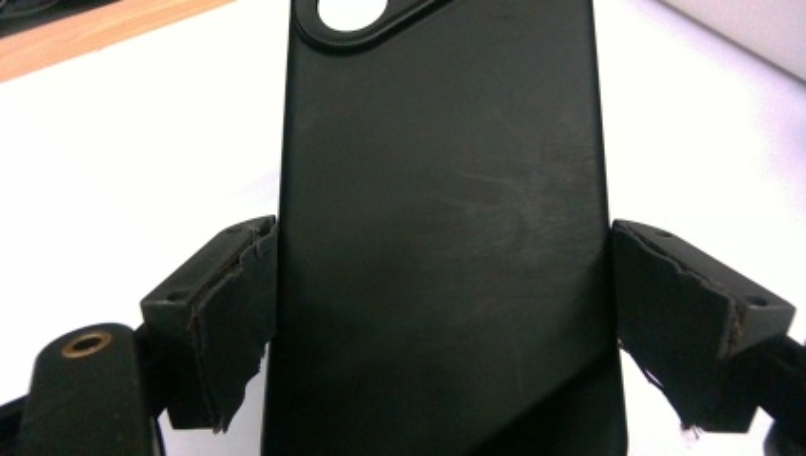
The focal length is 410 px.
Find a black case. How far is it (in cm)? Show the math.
Location: (445, 356)
Endpoints: (282, 228), (607, 228)
Apparent size = 607 - 282 = 325 px
Actual size ≈ 7.8 cm
Distance = focal length * actual size / apparent size = 410 * 7.8 / 325 = 9.8 cm
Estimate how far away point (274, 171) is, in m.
0.237
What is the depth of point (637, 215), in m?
0.223
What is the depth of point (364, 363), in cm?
9.4
